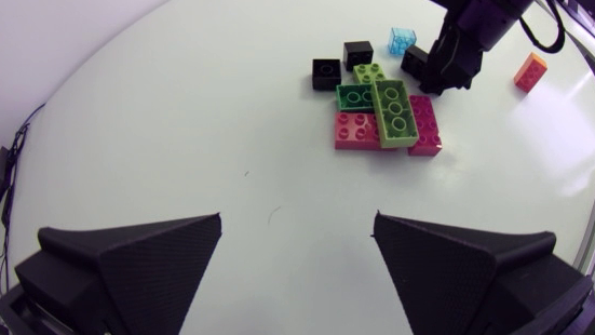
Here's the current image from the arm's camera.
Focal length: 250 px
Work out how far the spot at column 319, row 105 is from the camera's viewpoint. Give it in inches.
Its depth is about 10.3 inches.
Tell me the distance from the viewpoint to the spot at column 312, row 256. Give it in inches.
Roughly 8.0 inches.
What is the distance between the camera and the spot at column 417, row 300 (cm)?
Somewhere near 7.1 centimeters.
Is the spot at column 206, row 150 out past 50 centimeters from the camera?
no
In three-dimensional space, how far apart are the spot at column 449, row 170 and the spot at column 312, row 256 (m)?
That's roughly 0.162 meters.
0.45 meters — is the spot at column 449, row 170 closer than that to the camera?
yes
